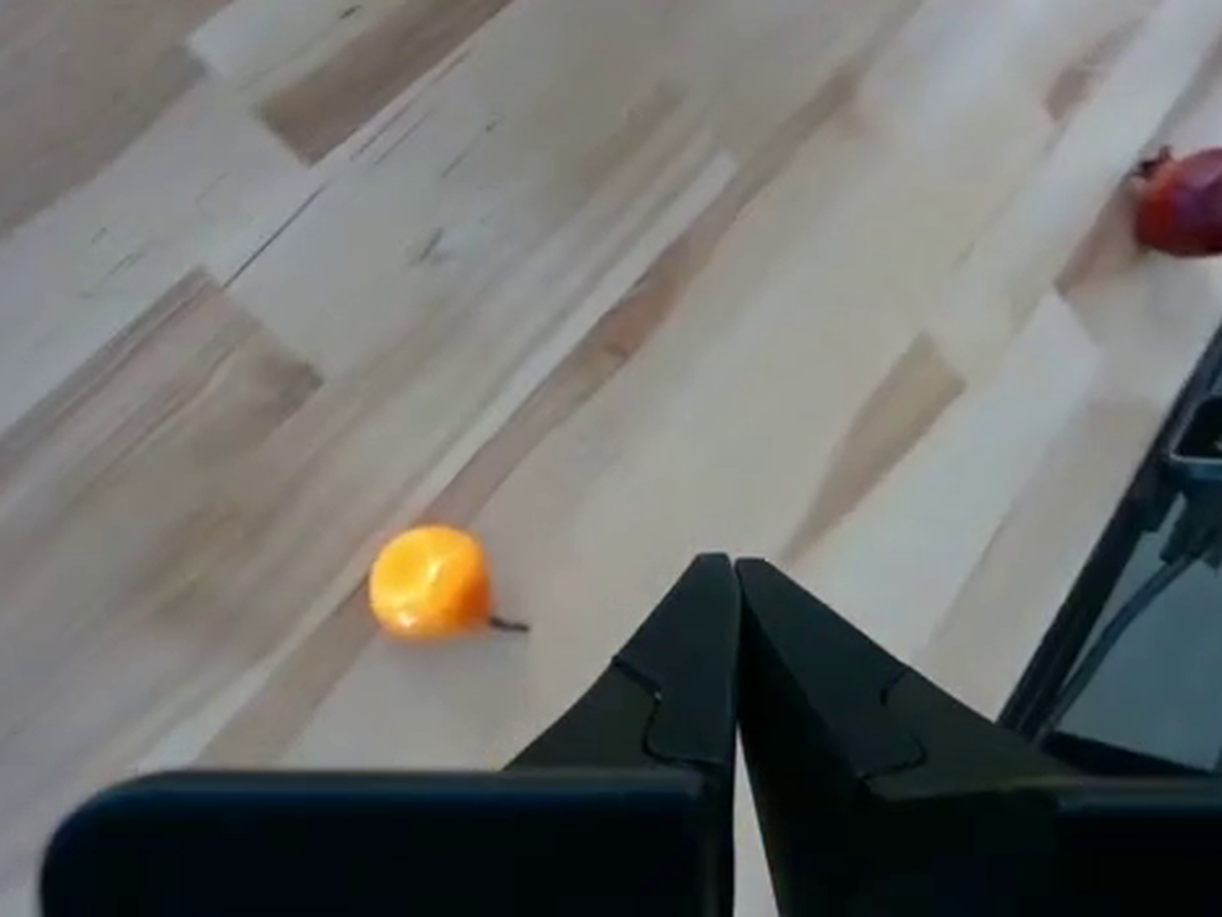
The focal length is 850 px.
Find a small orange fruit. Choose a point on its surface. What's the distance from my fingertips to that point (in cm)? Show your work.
Where the fingertips would meet: pixel (724, 601), depth ≈ 11.0 cm
Small orange fruit: pixel (426, 581), depth ≈ 22.0 cm
Ahead = object depth − fingertip depth = 22.0 − 11.0 = 11.0 cm
Right of the fingertips ≈ -6.7 cm
Down from the fingertips ≈ 1.4 cm
Distance = √(ahead² + right² + down²) = √(11.0² + (-6.7)² + 1.4²) = 13.0 cm
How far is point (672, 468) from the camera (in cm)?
28.1
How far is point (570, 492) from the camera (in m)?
0.266
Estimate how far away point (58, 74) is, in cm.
20.8
